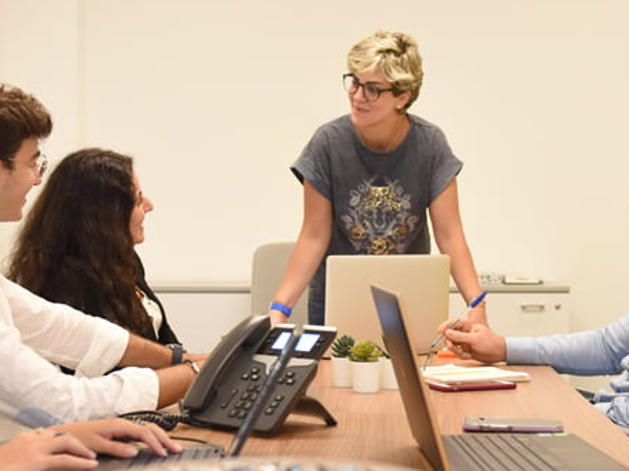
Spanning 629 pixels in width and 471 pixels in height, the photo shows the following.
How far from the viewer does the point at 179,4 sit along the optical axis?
5.34m

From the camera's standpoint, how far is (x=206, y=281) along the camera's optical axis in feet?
16.8

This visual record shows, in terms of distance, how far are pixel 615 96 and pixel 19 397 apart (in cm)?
393

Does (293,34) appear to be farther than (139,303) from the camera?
Yes

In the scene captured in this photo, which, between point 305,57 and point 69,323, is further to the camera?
point 305,57

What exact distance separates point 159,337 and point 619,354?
1.29 m

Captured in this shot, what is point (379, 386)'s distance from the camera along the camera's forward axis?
7.40 ft

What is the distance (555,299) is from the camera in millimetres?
4791

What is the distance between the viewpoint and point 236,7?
531 cm

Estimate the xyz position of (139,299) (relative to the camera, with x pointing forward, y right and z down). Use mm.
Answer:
(2834, -455, 167)

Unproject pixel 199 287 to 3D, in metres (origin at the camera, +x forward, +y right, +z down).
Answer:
(4.94, -0.52, 0.24)

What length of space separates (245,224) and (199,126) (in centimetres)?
53

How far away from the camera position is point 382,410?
2.03m

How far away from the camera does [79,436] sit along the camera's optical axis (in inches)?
60.4

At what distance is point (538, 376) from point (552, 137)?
2866 millimetres

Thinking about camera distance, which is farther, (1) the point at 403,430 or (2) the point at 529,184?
(2) the point at 529,184

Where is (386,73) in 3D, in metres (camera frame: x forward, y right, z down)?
(3.17, 0.21, -0.47)

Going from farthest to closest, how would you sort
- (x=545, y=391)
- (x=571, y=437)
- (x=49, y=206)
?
(x=49, y=206) > (x=545, y=391) > (x=571, y=437)

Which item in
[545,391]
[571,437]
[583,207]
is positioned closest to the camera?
[571,437]

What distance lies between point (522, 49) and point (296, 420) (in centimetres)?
366

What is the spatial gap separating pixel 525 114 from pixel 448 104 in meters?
0.38

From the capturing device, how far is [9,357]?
6.28ft

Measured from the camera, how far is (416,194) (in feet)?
11.2
